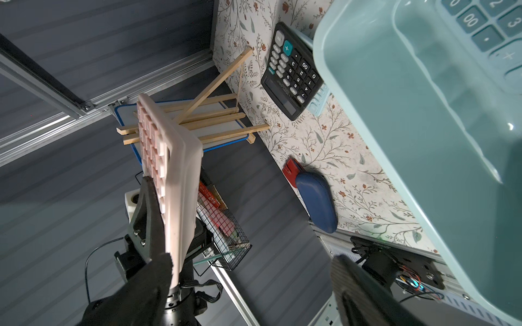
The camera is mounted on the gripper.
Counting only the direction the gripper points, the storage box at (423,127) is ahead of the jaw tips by 11.9 cm.
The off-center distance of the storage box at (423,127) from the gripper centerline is 17.2 cm right.
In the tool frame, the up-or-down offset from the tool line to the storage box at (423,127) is 3.2 cm up.
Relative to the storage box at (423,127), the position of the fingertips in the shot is lower.
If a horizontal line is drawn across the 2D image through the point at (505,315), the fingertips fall above it.
